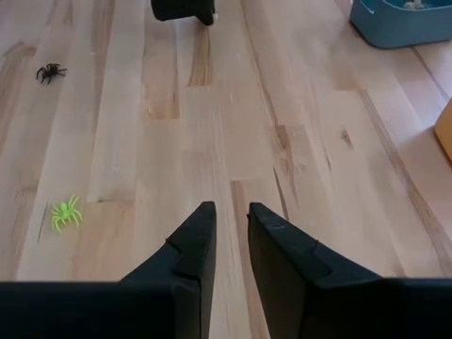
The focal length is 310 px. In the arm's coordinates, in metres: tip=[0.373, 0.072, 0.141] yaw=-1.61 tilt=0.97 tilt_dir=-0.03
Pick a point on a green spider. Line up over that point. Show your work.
Green spider: at (65, 212)
Where the gripper would land: (226, 304)
Gap right in the image ≈ -0.138 m
Gap up in the image ≈ 0.074 m
Image right, in the arm's axes = (cos(yaw), sin(yaw)) = (cos(-1.61), sin(-1.61)) = (-0.039, -0.999)
Image up, in the arm's axes = (-sin(yaw), cos(yaw)) = (0.999, -0.039)
Move = gap right × image right + gap up × image up = -0.138 × (-0.039, -0.999) + 0.074 × (0.999, -0.039) = (0.079, 0.135) m
Goal = tip + move = (0.373, 0.072) + (0.079, 0.135) = (0.452, 0.207) m
Length of the move = √(0.079² + 0.135²) = 0.156 m
Lined up before moving (within 0.02 m)? 0.156 ≥ 0.02, so no
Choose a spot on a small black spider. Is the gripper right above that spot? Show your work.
Small black spider: at (48, 71)
Where the gripper would land: (226, 304)
Gap right in the image ≈ -0.203 m
Gap up in the image ≈ 0.255 m
Image right, in the arm's axes = (cos(yaw), sin(yaw)) = (cos(-1.61), sin(-1.61)) = (-0.039, -0.999)
Image up, in the arm's axes = (-sin(yaw), cos(yaw)) = (0.999, -0.039)
Move = gap right × image right + gap up × image up = -0.203 × (-0.039, -0.999) + 0.255 × (0.999, -0.039) = (0.263, 0.193) m
Goal = tip + move = (0.373, 0.072) + (0.263, 0.193) = (0.636, 0.265) m
Length of the move = √(0.263² + 0.193²) = 0.326 m
Lined up (within 0.02 m)? 0.326 ≥ 0.02, so no
